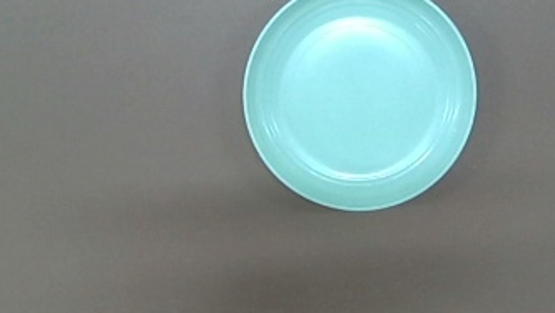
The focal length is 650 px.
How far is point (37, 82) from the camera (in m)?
0.576
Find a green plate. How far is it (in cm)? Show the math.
Pixel: (360, 84)
Opposite edges: (244, 94), (475, 94)
Apparent size = 475 - 244 = 231 px
Actual size ≈ 19.5 cm
Depth = focal length · actual size / apparent size = 650 · 19.5 / 231 = 54.9 cm
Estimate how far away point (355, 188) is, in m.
0.572
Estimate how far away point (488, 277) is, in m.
0.602
